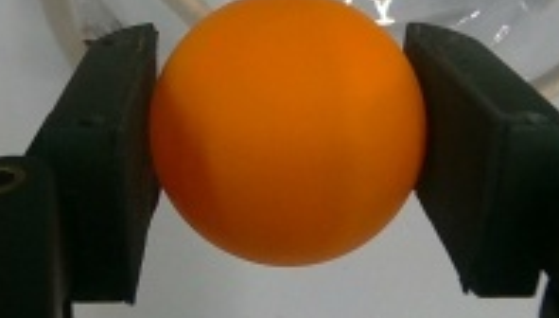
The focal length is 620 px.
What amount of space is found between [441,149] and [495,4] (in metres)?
0.251

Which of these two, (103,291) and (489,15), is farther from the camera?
(489,15)

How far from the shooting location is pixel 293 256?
96 mm

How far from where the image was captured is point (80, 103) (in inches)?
3.17

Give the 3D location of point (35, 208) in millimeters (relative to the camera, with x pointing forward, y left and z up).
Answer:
(68, 27, -6)

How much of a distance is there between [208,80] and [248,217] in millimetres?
21

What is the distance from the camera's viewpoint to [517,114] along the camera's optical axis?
7.8 cm

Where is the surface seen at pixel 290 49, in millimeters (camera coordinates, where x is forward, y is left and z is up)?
(91, -2, 16)

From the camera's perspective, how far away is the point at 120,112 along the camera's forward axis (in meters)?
0.079

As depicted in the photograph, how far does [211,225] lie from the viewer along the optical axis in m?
0.095

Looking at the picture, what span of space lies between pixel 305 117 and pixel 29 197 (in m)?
0.038

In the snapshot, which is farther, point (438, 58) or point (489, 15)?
point (489, 15)

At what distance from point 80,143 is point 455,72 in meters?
0.054

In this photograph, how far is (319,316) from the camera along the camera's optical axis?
1.046ft

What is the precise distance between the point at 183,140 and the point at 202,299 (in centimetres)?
23.8

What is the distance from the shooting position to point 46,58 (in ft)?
1.021

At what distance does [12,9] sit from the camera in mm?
310

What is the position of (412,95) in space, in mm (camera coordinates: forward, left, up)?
(96, -20, 10)

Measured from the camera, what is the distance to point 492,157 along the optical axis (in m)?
0.080

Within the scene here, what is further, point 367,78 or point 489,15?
point 489,15

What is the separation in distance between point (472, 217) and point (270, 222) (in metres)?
0.028
